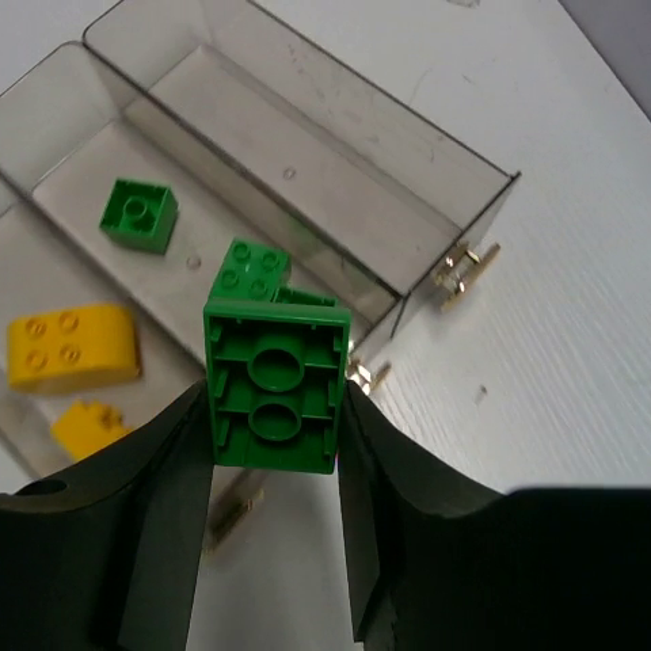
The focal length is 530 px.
Input: In relation to the green brick at <277, 356>, is the yellow lego at <75, 349> right or left in the image?
Output: left
Input: Looking at the gripper camera image, is the green lego at <141, 210> narrower than 9 cm? (yes/no)
Output: Yes
Input: To be placed on the yellow lego at <75, 349>, does the green lego at <141, 210> have to go down or up in the frame?
Output: down
Input: With the green brick at <277, 356> as the goal, is the required motion of the green lego at <141, 210> to the left or to the right in the image?
Output: right
Input: Vertically in the image, from the green lego at <141, 210> to the green brick at <277, 356>: up or down?
Output: down
Input: Destination is the yellow lego at <75, 349>. Moving the green brick at <277, 356> there: closer to the camera or farther from the camera?
Output: farther
Input: relative to the camera, is the green brick at <277, 356> farther or closer than the green lego at <141, 210>?
Output: closer
Input: width of the green brick at <277, 356> less than 5.9 cm? (yes/no)
Output: Yes
